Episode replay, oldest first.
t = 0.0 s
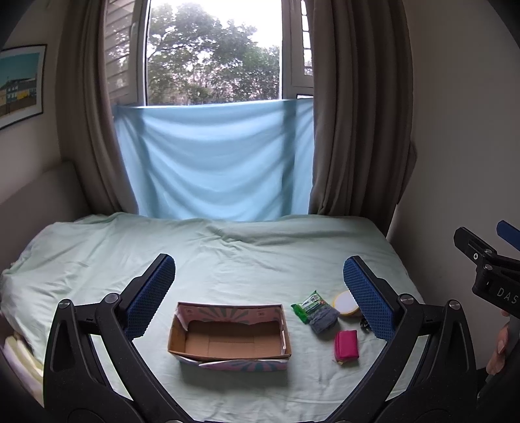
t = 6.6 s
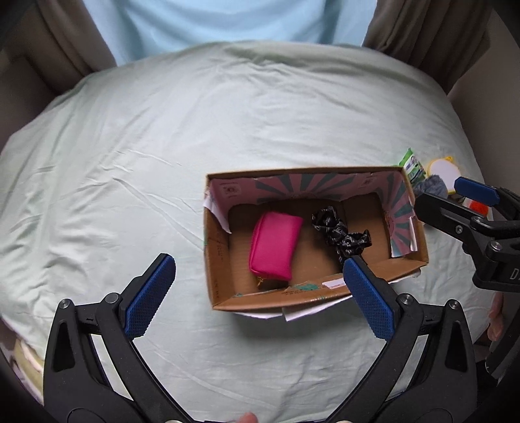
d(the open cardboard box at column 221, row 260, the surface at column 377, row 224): 0.28 m
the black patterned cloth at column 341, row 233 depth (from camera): 0.28 m
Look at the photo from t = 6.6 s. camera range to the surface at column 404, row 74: 0.46 m
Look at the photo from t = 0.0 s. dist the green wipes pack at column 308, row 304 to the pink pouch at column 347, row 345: 0.19 m
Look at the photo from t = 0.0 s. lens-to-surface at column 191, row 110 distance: 0.99 m
